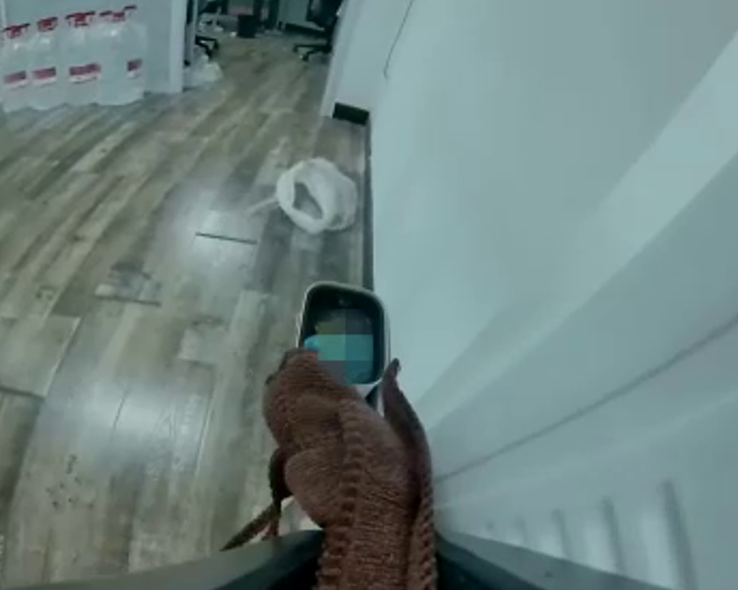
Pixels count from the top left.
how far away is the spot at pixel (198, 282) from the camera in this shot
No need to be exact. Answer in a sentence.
The distance between the lens and the spot at pixel (198, 282) is 34 inches.
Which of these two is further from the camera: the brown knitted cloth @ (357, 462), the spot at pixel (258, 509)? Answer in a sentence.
Of the brown knitted cloth @ (357, 462) and the spot at pixel (258, 509), the camera is farther from the spot at pixel (258, 509).
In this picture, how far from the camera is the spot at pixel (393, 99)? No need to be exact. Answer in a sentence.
From where the picture was taken, the spot at pixel (393, 99) is about 49 inches away.
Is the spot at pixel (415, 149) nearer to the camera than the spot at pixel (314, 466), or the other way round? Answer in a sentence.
Of the spot at pixel (314, 466) and the spot at pixel (415, 149), nearest the camera position is the spot at pixel (314, 466).
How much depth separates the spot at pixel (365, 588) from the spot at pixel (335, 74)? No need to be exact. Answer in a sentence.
How much farther the spot at pixel (335, 74) is than the spot at pixel (365, 588) from the camera: 68 inches.
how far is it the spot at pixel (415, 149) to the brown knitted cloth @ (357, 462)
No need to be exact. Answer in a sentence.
The spot at pixel (415, 149) and the brown knitted cloth @ (357, 462) sit about 32 inches from each other.
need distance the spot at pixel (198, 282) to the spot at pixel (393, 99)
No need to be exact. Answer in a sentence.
Between the spot at pixel (198, 282) and the spot at pixel (393, 99), the distance is 39 inches.
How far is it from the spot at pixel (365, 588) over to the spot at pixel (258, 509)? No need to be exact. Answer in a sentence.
The actual distance between the spot at pixel (365, 588) and the spot at pixel (258, 509) is close to 24 inches.
